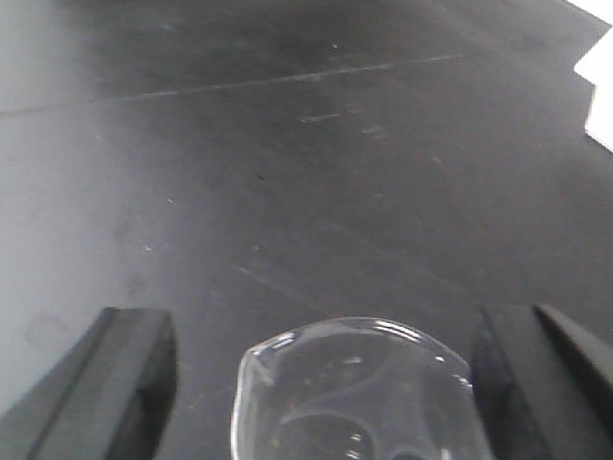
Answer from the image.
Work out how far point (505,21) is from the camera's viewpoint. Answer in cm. about 69.6 cm
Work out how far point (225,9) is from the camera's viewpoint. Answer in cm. about 67.4 cm
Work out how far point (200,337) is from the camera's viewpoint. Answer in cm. about 33.5 cm
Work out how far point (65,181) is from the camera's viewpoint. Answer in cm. about 41.9 cm
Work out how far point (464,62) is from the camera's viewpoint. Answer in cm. about 62.4 cm
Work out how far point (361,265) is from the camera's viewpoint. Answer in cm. about 39.1 cm
